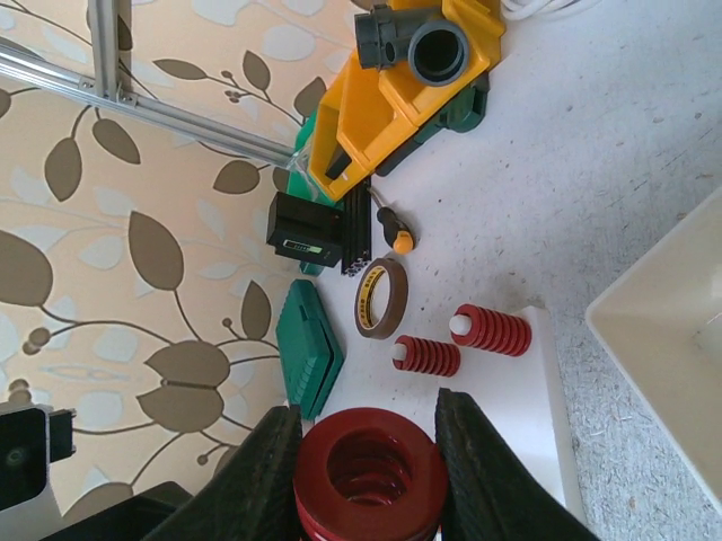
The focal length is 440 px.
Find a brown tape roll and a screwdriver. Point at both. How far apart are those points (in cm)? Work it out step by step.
Brown tape roll: pixel (379, 329), depth ≈ 51.1 cm
Screwdriver: pixel (397, 233), depth ≈ 50.5 cm
Gap in the image plane ≈ 11.3 cm
Depth gap = 51.1 - 50.5 = 0.6 cm
Total distance = √(gap in the image plane² + depth gap²) = √(11.3² + 0.6²) = 11.3 cm
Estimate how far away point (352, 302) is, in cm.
62.9
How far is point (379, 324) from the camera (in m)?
0.51
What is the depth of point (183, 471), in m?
0.70
